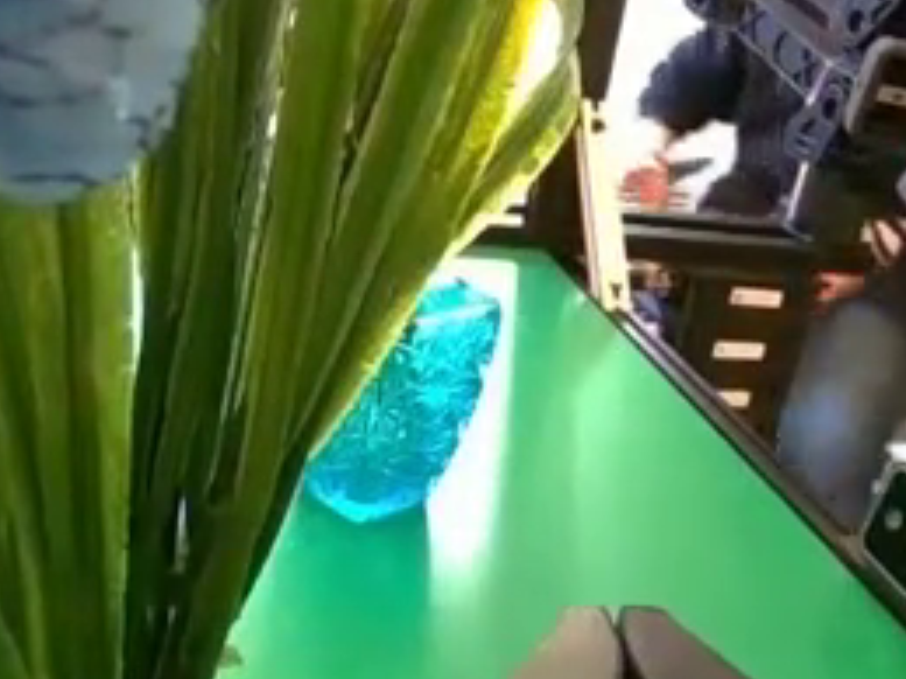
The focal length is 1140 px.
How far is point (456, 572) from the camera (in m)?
0.46
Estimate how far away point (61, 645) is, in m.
0.10
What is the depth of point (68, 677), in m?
0.10
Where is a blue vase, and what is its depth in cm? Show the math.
Location: (379, 467)
Endpoints: (345, 517), (491, 295)
Apparent size = √((491 − 345)² + (517 − 295)²) = 266 px
True size ≈ 11.2 cm
Distance from the camera = focal length × true size ÷ apparent size = 1140 × 11.2 ÷ 266 = 48.0 cm
